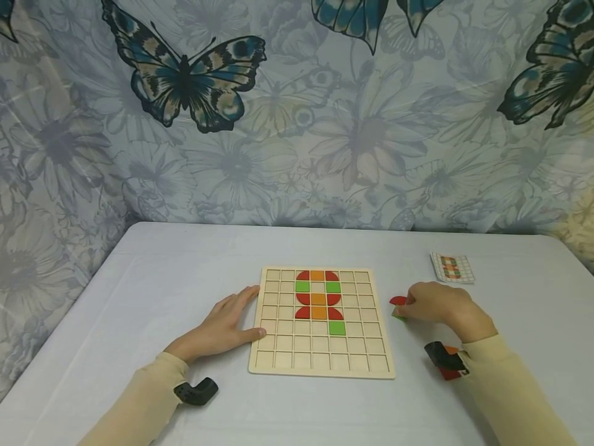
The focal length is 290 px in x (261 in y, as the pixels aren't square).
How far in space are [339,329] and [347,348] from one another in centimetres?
3.5

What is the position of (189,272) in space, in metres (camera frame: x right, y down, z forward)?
(-0.223, 0.113, 0.593)

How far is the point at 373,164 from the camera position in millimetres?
575

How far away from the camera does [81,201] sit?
0.566 m

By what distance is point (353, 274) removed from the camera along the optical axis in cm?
58.5

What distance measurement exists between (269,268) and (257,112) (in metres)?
0.332

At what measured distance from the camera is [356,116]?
49.7 cm

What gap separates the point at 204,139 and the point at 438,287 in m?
0.490

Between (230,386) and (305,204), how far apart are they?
1.407 feet

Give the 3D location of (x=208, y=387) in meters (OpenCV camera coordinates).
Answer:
(-0.126, 0.261, 0.408)

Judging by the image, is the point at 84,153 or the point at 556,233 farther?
the point at 556,233

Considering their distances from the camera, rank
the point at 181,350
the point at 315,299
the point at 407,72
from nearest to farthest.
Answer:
the point at 181,350, the point at 407,72, the point at 315,299

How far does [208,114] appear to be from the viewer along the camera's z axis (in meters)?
0.499

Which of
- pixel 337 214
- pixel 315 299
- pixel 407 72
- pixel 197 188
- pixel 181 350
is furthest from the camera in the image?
pixel 337 214

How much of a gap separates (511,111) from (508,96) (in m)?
0.033

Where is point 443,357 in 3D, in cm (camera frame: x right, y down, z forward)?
(20.5, 20.8, 41.3)

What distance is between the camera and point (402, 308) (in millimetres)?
499

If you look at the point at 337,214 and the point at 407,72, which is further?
the point at 337,214

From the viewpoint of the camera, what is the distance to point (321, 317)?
51.2cm

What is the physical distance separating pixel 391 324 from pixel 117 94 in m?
0.646

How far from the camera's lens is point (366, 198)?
0.642m

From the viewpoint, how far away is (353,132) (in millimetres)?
520

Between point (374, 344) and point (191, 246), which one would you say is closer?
point (374, 344)
